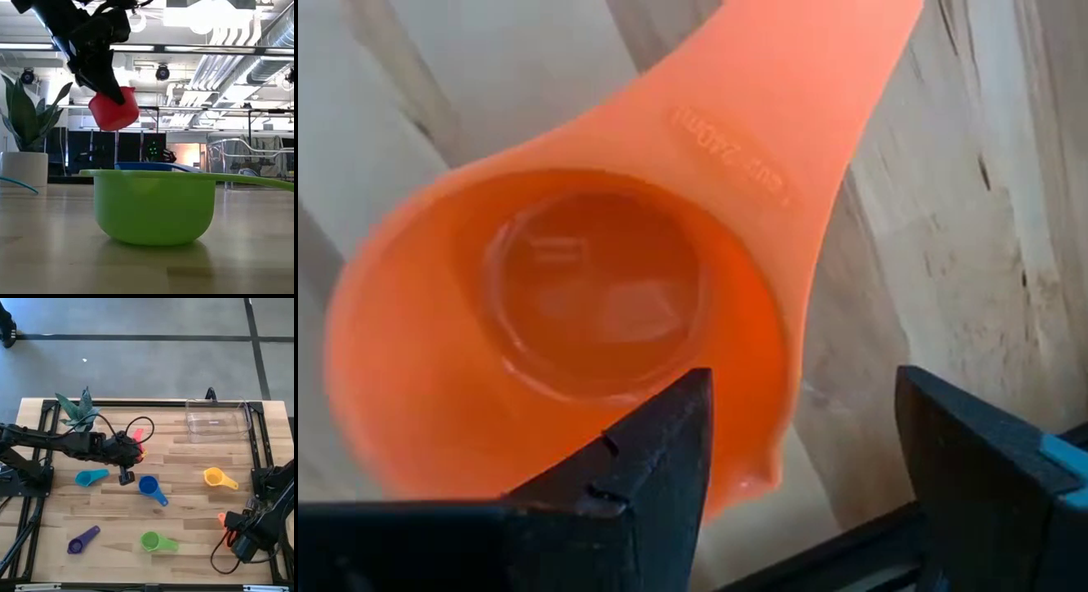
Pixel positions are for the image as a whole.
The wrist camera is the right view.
Lining up the fingers on the orange cup @ <568, 313> means moving them 61 millimeters left and 2 millimeters up.
